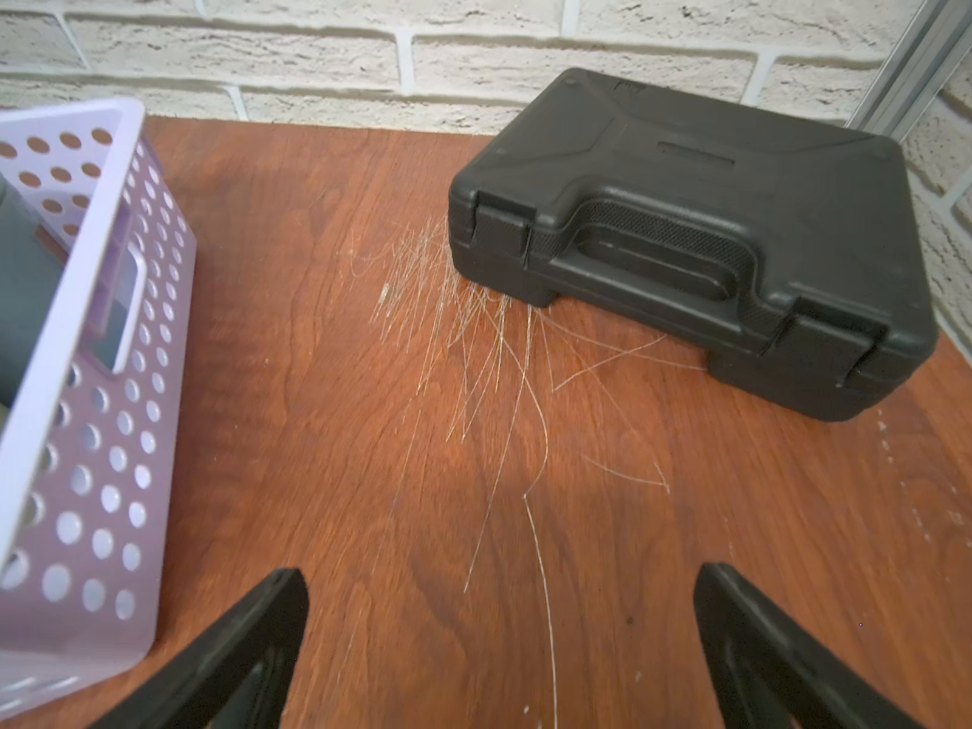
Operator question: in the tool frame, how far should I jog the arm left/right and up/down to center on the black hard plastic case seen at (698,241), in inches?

right by 3.6in, up by 1.9in

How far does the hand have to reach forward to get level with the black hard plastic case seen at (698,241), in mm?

139mm

